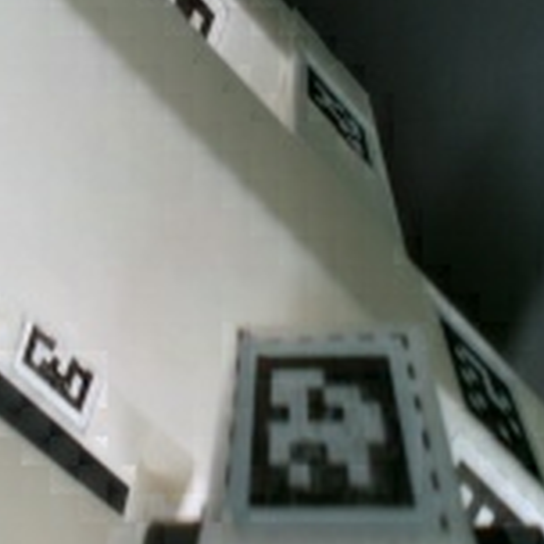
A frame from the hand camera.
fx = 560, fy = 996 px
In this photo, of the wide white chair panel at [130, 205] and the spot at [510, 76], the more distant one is the spot at [510, 76].
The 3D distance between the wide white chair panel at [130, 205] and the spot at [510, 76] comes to 14.1 cm.
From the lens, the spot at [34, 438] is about 22.3 cm away.
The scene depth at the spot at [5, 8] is 8.3 cm.
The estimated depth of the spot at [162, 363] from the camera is 9.6 cm.
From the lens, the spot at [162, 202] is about 8.9 cm away.
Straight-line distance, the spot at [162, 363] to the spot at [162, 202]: 1.6 cm.
